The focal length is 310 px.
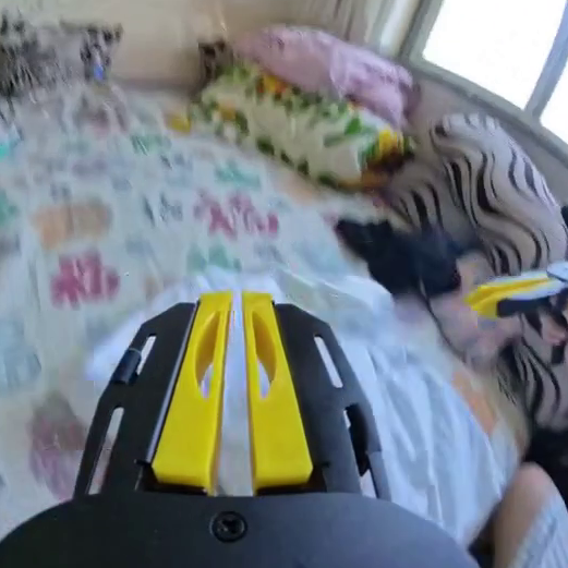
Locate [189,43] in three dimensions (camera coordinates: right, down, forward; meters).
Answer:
(-0.566, -1.592, 1.574)

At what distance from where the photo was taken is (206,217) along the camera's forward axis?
776 mm

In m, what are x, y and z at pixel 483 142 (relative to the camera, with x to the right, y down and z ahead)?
(0.766, -0.523, 0.959)

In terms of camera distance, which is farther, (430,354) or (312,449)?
(430,354)

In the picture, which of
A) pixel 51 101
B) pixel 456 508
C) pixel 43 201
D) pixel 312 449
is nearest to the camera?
pixel 312 449

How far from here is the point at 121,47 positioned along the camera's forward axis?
52.67 inches

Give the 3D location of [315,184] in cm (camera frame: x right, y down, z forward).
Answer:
(13.1, -39.0, 117.8)

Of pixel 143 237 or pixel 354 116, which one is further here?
pixel 354 116

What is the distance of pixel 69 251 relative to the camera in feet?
1.789

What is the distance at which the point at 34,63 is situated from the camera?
3.019 feet

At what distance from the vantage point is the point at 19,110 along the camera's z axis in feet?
2.841

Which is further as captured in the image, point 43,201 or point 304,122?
point 304,122

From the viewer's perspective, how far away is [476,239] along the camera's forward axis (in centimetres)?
94.7

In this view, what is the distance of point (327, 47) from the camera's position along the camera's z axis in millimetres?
1228

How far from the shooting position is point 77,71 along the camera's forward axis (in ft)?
3.606

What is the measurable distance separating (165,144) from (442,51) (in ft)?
5.775

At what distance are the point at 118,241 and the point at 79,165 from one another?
440mm

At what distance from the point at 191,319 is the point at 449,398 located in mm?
703

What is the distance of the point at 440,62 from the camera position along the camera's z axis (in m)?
1.482

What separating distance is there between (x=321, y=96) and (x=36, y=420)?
1.456 meters

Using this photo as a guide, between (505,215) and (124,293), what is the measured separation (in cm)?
106.3

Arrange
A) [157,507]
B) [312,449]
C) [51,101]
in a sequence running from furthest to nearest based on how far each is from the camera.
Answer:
1. [51,101]
2. [312,449]
3. [157,507]

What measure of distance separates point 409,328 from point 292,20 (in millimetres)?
2224
